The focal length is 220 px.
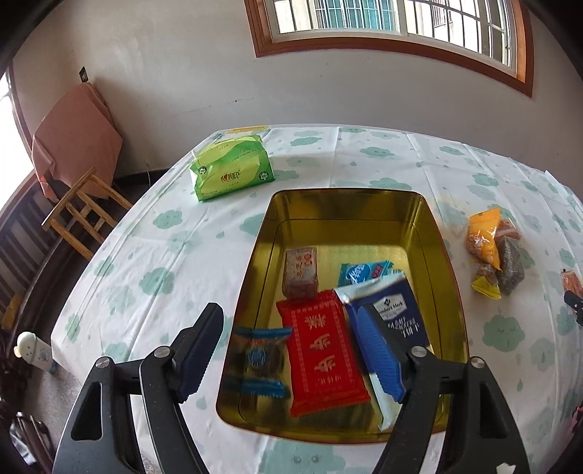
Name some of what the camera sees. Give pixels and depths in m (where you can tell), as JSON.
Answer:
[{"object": "dark blue cracker packet", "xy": [394, 310], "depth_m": 0.152}, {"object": "blue cookie packet", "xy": [264, 359], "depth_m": 0.158}, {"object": "red packet", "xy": [321, 354], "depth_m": 0.165}, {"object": "green tissue pack", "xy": [231, 168], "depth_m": 0.327}, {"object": "teal packet", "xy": [364, 273], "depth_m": 0.184}, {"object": "wooden chair", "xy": [84, 212]}]

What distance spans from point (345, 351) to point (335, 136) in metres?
0.439

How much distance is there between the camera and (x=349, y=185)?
1.068 ft

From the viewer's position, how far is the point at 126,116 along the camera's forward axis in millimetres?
1301

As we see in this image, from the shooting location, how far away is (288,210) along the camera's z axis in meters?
0.267

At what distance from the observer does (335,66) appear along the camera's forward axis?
81.7 cm

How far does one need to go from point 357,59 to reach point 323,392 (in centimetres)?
121.4

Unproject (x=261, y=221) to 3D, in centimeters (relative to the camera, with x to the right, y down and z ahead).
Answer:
(-3.9, -3.5, 29.7)

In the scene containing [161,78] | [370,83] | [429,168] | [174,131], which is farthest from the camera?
[174,131]

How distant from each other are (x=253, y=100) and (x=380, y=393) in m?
1.366

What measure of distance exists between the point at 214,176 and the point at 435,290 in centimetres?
33.7

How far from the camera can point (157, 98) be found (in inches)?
45.34

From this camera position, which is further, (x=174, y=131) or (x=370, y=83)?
(x=174, y=131)

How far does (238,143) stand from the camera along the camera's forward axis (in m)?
0.328

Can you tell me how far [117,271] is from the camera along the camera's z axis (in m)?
0.280

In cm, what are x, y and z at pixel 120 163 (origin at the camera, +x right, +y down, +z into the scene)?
(-179.1, -89.4, 174.6)

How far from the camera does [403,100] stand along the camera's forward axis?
0.830 m
